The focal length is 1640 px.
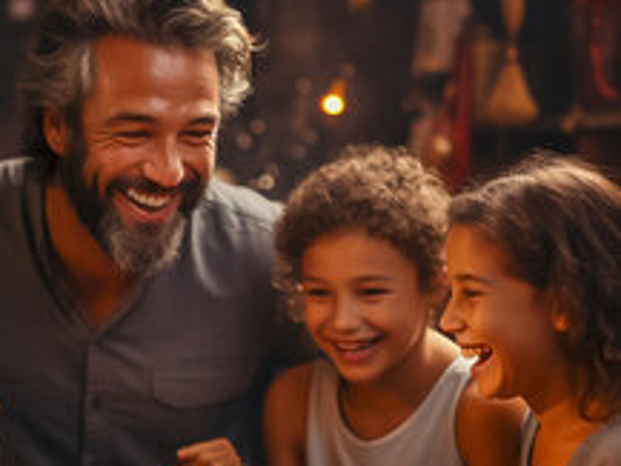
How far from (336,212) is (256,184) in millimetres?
3328

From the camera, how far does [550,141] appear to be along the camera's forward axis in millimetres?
5945

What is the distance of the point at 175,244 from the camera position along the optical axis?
12.4ft

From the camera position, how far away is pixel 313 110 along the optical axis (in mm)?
6723

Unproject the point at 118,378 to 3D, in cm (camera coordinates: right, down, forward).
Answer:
(-45, 34, 383)

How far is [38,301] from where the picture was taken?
3.88 m

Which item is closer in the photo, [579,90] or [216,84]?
[216,84]

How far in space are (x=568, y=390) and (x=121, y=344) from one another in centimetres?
121

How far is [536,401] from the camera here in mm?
3086

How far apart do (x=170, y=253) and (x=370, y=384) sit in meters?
0.61

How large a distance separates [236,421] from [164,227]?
54cm

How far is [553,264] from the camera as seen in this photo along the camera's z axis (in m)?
3.10

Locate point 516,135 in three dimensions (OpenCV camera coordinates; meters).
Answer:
(0.73, -0.35, 5.99)

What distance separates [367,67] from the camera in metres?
6.70

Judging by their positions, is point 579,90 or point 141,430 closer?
point 141,430

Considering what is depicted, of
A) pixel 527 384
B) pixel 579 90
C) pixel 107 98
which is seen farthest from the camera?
pixel 579 90

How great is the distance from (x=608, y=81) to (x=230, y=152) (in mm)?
1779

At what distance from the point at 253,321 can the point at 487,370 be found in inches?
39.1

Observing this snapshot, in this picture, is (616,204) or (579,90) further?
(579,90)

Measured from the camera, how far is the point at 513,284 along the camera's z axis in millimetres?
3076

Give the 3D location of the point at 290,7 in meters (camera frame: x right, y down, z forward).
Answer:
(-0.09, -0.93, 6.88)

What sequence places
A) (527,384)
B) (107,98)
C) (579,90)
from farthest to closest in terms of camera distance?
(579,90) → (107,98) → (527,384)

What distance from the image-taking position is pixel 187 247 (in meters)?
3.93
